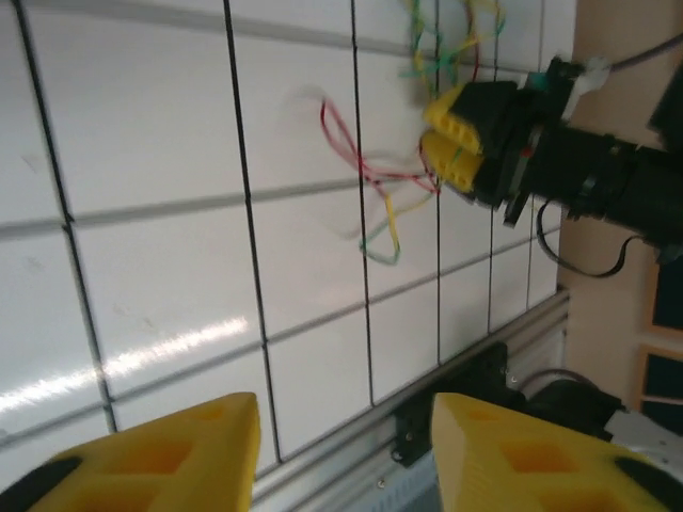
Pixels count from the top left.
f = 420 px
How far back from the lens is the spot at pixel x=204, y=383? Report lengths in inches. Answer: About 10.5 in
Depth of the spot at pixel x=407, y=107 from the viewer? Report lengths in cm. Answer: About 35.2 cm
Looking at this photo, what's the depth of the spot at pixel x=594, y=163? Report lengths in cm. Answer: About 28.6 cm
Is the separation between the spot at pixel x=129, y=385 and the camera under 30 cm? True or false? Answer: True
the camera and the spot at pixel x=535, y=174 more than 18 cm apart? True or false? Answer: True
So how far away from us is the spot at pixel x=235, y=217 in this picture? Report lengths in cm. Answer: About 26.4 cm
